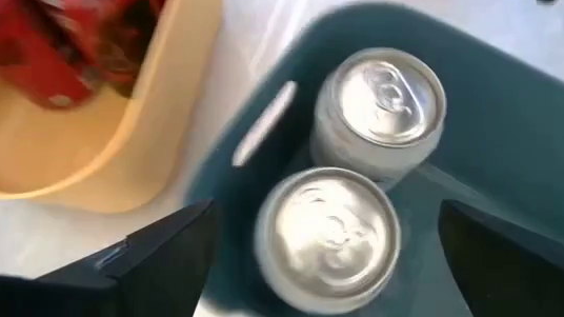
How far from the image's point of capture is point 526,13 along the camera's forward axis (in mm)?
343

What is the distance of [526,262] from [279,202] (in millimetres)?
88

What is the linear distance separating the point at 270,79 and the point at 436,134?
81 mm

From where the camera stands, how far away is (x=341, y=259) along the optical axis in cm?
13.2

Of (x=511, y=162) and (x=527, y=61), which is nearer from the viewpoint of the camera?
(x=511, y=162)

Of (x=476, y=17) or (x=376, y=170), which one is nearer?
(x=376, y=170)

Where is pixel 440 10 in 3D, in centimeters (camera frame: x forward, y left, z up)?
(34.1, -16.1, 15.1)

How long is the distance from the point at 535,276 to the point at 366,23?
0.515ft

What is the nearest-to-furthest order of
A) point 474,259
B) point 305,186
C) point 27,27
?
point 474,259, point 305,186, point 27,27

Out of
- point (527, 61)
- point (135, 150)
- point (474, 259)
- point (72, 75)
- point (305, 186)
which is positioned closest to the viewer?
point (474, 259)

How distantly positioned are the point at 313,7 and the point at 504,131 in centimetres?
21.3

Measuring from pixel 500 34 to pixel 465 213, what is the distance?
1.074 ft

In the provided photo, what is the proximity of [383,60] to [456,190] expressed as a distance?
0.162 metres

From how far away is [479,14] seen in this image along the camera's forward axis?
0.341 metres

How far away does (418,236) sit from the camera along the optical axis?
260 mm

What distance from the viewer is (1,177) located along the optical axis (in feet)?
0.858

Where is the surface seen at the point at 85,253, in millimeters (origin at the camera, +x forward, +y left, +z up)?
(253, 146, -70)

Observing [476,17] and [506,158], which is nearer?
[506,158]

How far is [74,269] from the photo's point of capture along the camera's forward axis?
63 millimetres

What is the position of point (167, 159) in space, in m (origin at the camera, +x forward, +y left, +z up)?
(0.244, 0.081, -0.001)

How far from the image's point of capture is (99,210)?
0.733 feet

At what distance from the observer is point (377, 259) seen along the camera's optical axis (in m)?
0.132

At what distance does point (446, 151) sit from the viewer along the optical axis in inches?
10.23
